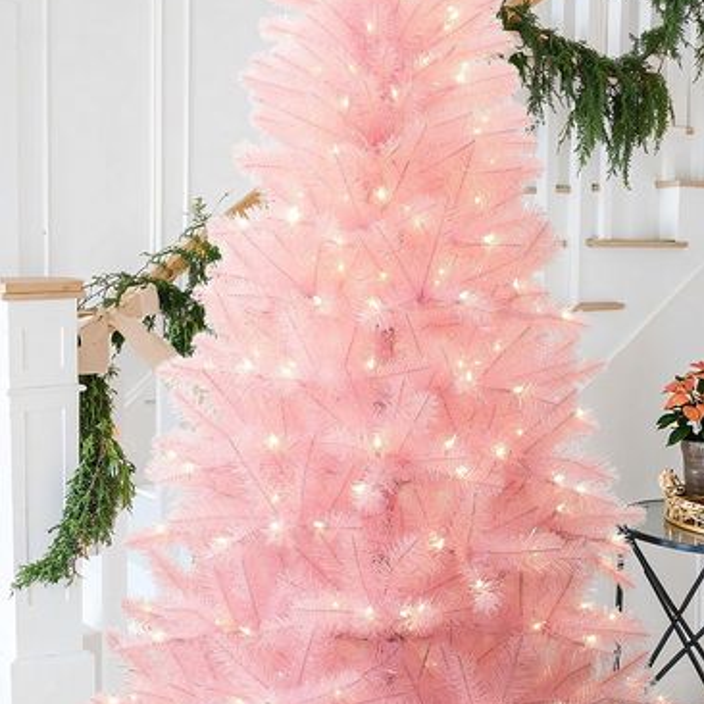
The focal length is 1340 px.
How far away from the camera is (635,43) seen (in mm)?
3901

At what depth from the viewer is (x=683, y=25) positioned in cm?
393

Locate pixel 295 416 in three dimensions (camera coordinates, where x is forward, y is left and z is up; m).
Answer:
(2.60, 0.11, -0.13)

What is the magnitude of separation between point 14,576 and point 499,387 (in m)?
1.10

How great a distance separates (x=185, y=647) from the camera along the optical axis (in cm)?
269

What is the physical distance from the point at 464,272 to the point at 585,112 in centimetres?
128

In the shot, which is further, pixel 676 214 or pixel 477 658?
pixel 676 214

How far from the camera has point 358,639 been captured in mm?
2623

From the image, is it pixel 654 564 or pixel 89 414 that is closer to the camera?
pixel 89 414

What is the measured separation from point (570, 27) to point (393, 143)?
1527mm

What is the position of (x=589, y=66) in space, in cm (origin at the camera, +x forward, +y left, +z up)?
(370, -65, 78)

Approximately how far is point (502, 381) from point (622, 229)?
157 cm

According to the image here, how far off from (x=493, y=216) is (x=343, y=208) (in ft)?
0.98

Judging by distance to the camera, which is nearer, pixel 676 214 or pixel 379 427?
pixel 379 427

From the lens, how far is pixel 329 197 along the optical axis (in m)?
2.60

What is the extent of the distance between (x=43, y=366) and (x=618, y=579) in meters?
1.28

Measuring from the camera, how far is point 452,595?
2.57 metres

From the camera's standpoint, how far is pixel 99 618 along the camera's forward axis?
125 inches

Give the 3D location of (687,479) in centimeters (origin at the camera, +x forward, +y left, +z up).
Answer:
(362, -91, -35)

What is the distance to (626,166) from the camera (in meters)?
3.82

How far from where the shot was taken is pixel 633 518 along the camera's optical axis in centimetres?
280
